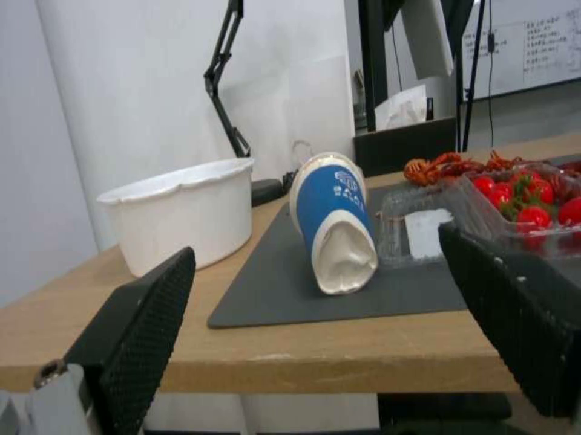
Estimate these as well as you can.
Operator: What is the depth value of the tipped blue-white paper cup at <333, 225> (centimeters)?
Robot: 25.3
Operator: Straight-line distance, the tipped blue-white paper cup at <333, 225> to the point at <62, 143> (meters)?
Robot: 1.033
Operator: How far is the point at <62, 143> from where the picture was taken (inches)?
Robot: 36.4
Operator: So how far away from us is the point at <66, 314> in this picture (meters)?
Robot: 0.367
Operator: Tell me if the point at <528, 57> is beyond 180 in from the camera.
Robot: No.
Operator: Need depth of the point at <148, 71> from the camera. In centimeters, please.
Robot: 90.3
